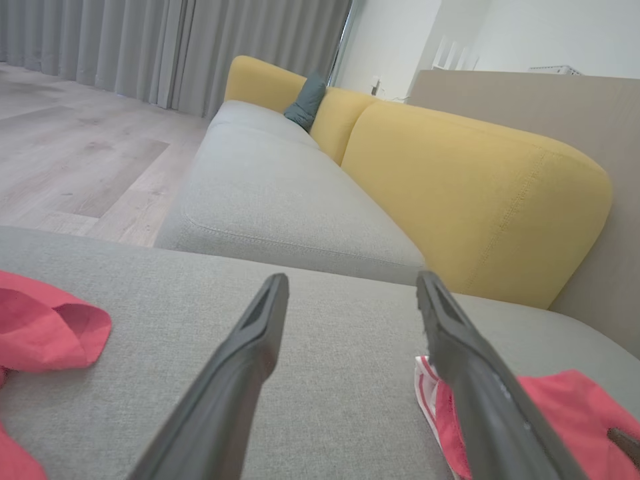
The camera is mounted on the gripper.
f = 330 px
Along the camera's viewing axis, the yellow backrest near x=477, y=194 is 70 cm out.
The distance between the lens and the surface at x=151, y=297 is 31 cm.
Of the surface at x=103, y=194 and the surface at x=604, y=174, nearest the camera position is the surface at x=604, y=174.
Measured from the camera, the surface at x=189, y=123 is 294 cm away.
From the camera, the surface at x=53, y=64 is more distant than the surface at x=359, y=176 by 165 cm.
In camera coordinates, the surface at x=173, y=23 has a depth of 303 cm.
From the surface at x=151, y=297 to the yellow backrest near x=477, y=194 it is 66 cm.
